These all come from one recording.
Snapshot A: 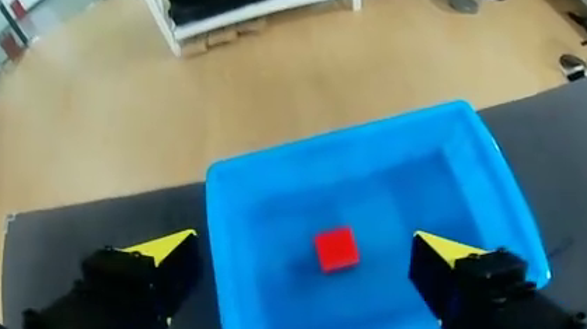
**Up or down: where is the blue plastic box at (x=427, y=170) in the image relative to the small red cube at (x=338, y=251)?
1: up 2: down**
1

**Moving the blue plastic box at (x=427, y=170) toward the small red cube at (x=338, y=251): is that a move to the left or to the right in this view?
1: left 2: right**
1

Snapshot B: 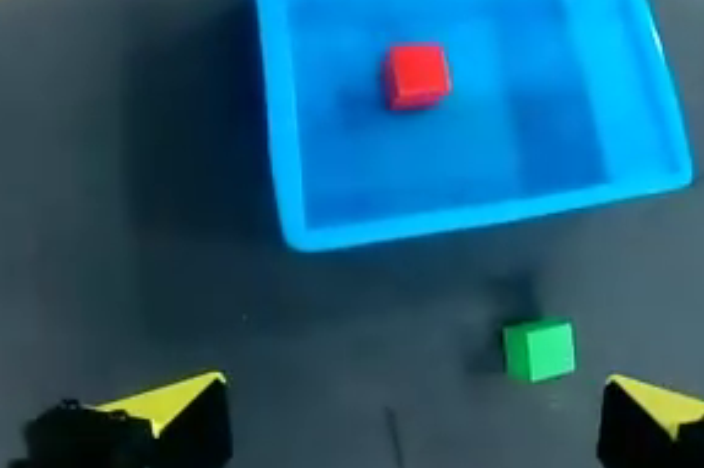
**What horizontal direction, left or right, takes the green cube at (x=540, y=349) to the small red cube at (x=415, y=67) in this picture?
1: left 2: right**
1

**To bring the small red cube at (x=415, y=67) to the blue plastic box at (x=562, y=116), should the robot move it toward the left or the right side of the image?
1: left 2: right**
2

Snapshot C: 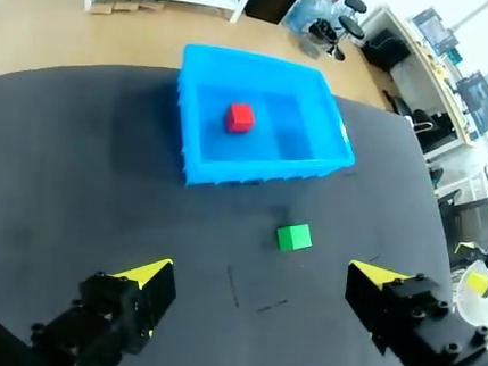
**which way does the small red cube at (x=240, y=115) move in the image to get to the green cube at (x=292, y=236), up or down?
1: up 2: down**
2

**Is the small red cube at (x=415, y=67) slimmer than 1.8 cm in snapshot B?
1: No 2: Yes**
1

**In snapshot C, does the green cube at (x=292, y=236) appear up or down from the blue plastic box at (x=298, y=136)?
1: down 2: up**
1

